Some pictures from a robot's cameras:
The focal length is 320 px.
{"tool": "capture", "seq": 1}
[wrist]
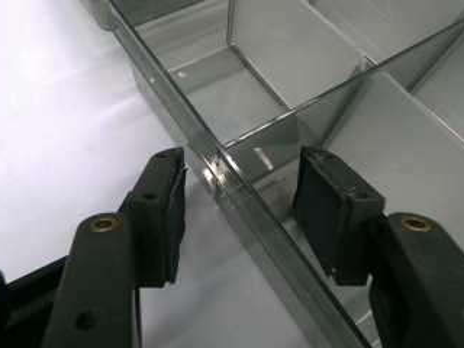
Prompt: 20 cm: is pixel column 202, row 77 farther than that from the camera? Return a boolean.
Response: False

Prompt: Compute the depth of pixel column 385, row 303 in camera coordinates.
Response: Around 6.5 cm.

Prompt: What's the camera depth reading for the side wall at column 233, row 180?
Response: Somewhere near 7.2 cm.

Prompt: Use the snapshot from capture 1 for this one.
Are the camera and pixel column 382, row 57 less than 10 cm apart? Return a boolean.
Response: False

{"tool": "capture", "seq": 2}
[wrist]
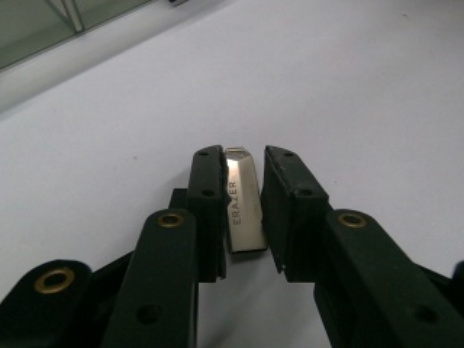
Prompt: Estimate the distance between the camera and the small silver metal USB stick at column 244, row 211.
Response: Approximately 9.5 cm.

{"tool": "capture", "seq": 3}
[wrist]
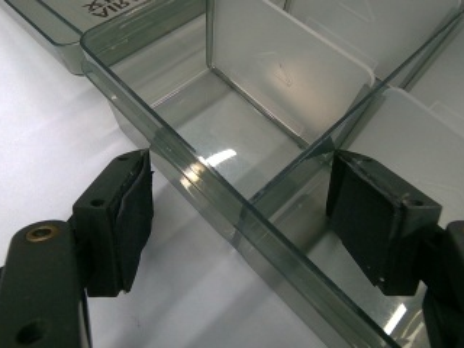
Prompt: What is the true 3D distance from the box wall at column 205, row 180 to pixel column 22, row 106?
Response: Best guess: 9.6 cm.

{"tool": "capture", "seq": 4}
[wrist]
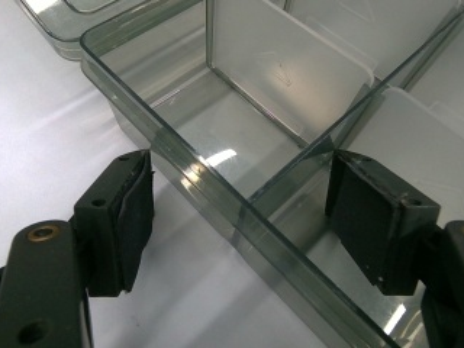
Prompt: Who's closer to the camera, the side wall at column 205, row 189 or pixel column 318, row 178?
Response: The side wall at column 205, row 189 is closest.

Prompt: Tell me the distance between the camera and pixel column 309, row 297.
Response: It's about 6.5 cm away.

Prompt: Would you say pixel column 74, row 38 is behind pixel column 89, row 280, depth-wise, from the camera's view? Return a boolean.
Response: True

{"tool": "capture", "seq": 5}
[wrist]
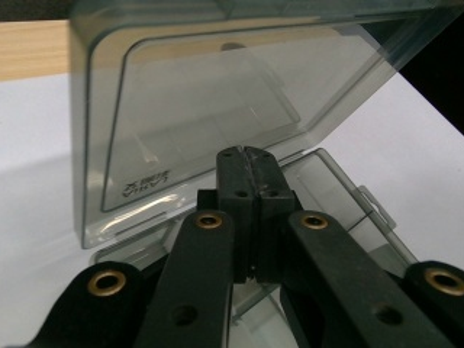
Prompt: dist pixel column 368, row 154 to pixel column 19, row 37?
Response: ~37.8 cm

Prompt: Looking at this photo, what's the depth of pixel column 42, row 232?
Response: I'd estimate 18.9 cm.

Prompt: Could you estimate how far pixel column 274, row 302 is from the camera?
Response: Around 21.6 cm.

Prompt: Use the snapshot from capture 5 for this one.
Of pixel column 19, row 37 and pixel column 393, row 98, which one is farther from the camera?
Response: Pixel column 393, row 98 lies farther out.

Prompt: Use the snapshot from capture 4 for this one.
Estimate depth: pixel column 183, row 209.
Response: It's 10.7 cm away.

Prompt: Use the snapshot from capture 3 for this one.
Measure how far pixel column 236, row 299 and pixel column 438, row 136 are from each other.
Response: Around 7.0 cm.

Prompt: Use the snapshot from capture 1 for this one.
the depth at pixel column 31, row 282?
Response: 5.9 cm from the camera.

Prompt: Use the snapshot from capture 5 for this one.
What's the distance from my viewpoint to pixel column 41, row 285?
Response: 17.4 cm or so.

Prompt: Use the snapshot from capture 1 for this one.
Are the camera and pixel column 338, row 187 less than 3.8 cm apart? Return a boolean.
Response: False

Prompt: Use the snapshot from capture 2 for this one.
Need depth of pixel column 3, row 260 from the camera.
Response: Roughly 9.8 cm.

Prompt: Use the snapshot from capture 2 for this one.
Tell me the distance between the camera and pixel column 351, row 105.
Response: About 13.9 cm from the camera.

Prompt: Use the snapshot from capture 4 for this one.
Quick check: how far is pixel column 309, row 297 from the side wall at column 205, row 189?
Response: Around 3.3 cm.

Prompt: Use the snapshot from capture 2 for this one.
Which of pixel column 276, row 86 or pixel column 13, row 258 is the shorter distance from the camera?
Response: Pixel column 13, row 258, by the look of it.

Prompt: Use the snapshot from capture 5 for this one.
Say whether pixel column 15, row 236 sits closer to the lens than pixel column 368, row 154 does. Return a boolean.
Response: True

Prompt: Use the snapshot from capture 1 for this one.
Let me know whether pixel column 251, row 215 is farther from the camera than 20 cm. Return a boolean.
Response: False

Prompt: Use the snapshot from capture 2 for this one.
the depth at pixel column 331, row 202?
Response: Its depth is about 11.6 cm.

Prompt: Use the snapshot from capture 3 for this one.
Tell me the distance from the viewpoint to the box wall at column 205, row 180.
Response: Its depth is about 7.1 cm.

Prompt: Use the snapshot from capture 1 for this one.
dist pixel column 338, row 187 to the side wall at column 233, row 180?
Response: roughly 2.5 cm

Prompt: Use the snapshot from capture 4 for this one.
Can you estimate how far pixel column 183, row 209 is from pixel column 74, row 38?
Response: It's about 7.6 cm.

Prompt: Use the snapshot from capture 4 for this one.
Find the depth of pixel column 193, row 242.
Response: Depth: 10.2 cm.

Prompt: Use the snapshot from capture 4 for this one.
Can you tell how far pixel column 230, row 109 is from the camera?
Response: It's about 12.6 cm away.

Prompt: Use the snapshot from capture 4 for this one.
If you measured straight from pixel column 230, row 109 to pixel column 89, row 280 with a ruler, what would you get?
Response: ~8.3 cm

